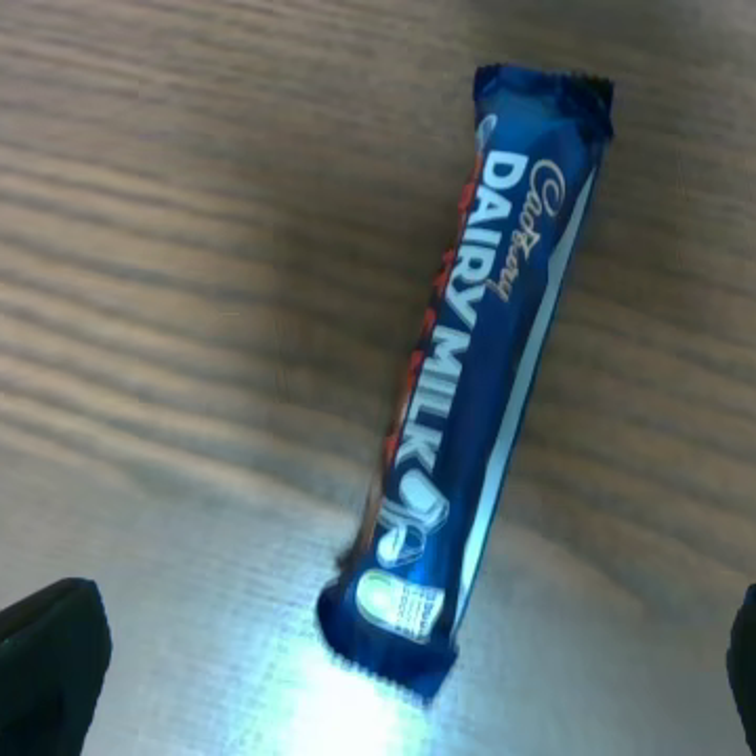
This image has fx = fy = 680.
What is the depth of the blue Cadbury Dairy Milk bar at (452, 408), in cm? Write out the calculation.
Physical span: about 14.4 cm
Edge pixels: (374, 673), (552, 73)
Span in pixels = sqrt((552 - 374)^2 + (673 - 73)^2) = 626 px
Distance from the camera = focal length * physical span / span in pixels = 680 * 14.4 / 626 = 15.6 cm
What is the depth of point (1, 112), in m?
0.19
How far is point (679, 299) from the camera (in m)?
0.18
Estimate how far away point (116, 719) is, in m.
0.18
